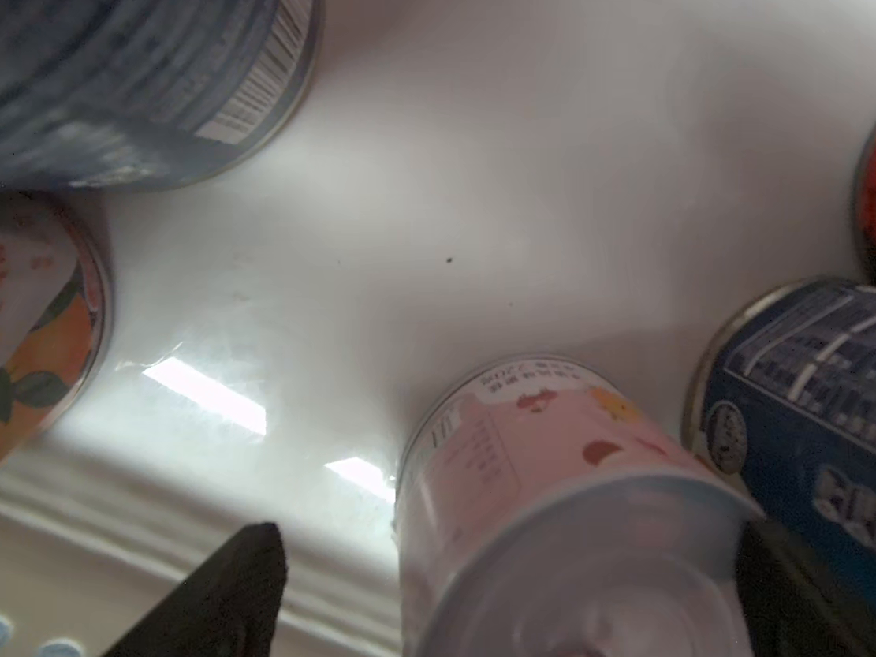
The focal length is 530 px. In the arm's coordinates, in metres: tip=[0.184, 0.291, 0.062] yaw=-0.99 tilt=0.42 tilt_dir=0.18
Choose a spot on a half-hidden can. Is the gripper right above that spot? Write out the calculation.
Half-hidden can: pixel (566, 531)
Going straight down, the gripper lands at: (504, 557)
Error right in the picture: about 0.008 m
Error up in the picture: about 0.010 m
Picture right, in the arm's axes = (cos(yaw), sin(yaw)) = (cos(-0.99), sin(-0.99)) = (0.549, -0.836)
Picture up, in the arm's axes = (-sin(yaw), cos(yaw)) = (0.836, 0.549)
Move = error right * picture right + error up * picture up = 0.008 * (0.549, -0.836) + 0.010 * (0.836, 0.549) = (0.013, -0.001) m
Target = tip + move = (0.184, 0.291) + (0.013, -0.001) = (0.197, 0.290) m
Length of the move = sqrt(0.013^2 + (-0.001)^2) = 0.013 m
Lined up (within 0.02 m)? 0.013 < 0.02, so yes
